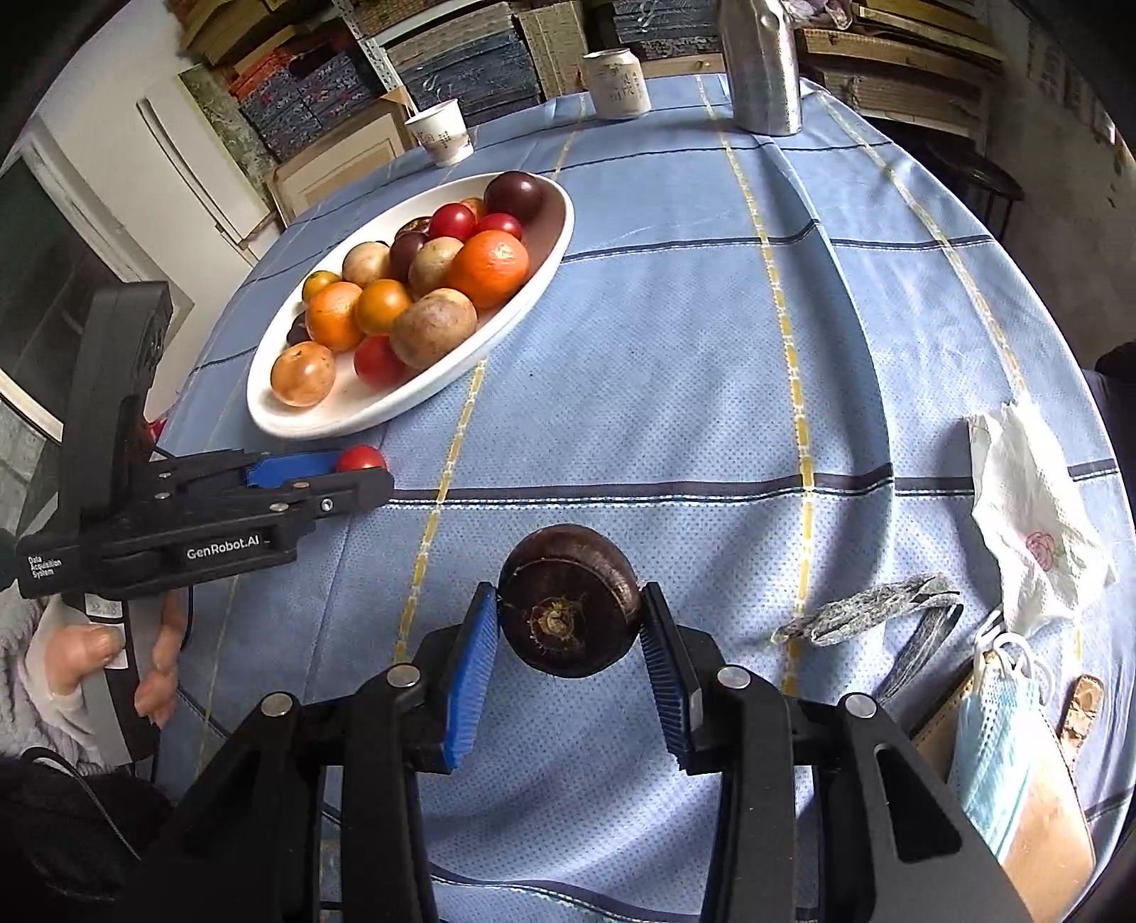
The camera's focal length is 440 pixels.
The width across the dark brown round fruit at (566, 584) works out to 0.037 m.
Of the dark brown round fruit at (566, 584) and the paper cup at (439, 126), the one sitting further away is the paper cup.
